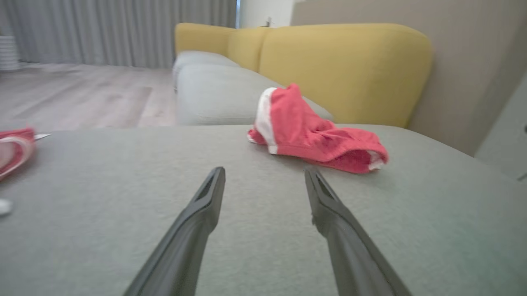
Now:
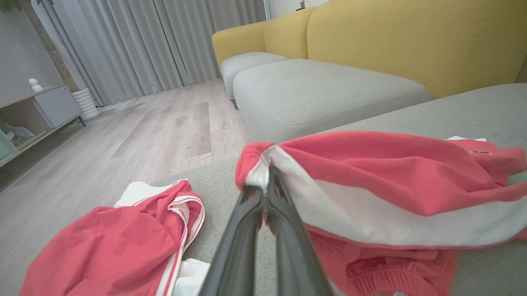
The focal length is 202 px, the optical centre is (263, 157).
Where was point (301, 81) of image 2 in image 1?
[232, 84]
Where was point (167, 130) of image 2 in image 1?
[94, 104]
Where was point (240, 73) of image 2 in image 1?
[188, 66]
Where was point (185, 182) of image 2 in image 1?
[29, 129]
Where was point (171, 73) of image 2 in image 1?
[123, 49]
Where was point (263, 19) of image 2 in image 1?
[234, 27]
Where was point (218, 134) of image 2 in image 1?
[149, 120]
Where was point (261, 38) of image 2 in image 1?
[225, 43]
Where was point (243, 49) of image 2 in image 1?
[205, 48]
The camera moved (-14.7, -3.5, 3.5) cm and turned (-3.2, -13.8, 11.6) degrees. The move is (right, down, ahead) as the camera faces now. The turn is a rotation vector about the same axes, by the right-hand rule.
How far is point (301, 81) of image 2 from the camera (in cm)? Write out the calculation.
Same point in image 1: (232, 84)
Lens distortion: small
With the camera's turn undone = (232, 84) rotated by (3.2, 13.8, -11.6) degrees = (265, 75)
Parallax in x = 265 - 301 = -36 px
Pixels from centre = 265 - 263 = 2 px
Depth = (focal length × move right - pixels from centre × move ahead) / parallax = (202 × (-14.7) - 2 × 3.5) / (-36) = (-2969.4 - 7) / (-36) = -2976.4 / (-36) = 82.7 cm
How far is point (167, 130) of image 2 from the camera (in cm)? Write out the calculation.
Same point in image 1: (94, 104)
Lens distortion: too large to triangulate
Depth by eye ≈ 169.2 cm
